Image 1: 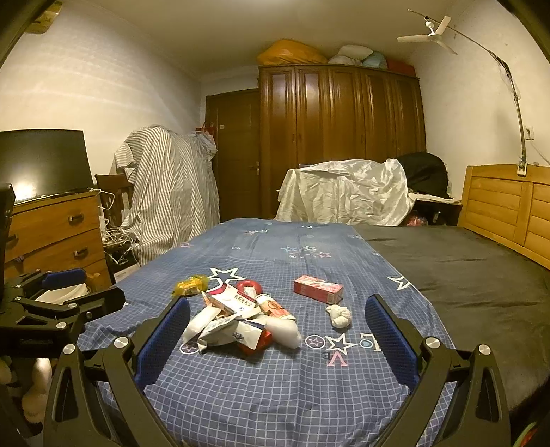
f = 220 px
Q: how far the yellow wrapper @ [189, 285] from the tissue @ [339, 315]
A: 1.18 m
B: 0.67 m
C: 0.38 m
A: C: 0.38 m
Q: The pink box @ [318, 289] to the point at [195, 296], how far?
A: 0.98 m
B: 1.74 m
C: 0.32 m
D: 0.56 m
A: C: 0.32 m
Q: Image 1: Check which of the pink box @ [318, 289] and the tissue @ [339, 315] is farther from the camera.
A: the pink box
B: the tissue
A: A: the pink box
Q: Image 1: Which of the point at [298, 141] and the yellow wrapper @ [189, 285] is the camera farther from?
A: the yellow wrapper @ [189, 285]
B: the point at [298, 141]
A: B: the point at [298, 141]
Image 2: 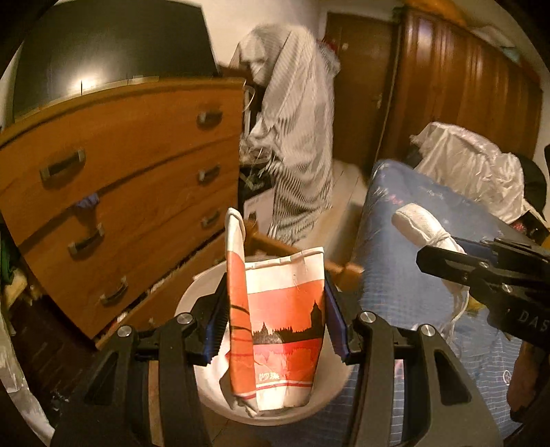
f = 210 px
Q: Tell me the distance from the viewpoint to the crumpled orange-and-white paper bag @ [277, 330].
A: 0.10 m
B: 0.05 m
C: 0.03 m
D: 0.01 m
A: A: 0.10 m
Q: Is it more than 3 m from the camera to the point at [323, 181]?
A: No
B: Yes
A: A: No
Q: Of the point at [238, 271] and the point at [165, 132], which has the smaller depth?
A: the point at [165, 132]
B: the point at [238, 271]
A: B: the point at [238, 271]
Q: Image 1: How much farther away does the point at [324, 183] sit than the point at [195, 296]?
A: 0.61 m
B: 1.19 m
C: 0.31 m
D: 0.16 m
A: B: 1.19 m
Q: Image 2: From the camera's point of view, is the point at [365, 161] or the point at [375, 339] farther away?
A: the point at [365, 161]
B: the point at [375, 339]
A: A: the point at [365, 161]
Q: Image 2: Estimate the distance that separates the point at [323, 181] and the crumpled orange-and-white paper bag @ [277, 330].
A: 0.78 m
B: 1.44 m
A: B: 1.44 m
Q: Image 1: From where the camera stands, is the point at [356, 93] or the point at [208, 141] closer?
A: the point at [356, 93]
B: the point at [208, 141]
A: A: the point at [356, 93]
